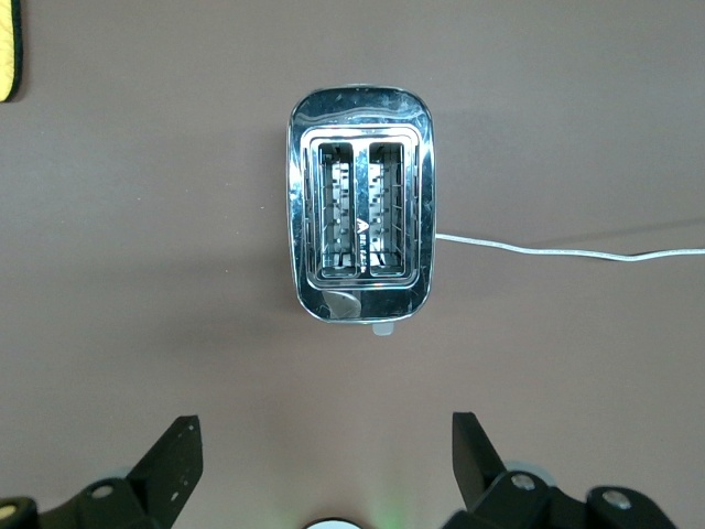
Looking at this photo, what's the depth of the emptied beige-and-chrome toaster? (in centimetres)
Answer "None" if you can't see it.
45.2
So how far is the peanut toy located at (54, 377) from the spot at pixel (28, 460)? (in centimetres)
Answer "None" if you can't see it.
None
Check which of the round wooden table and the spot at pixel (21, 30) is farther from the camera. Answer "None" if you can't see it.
None
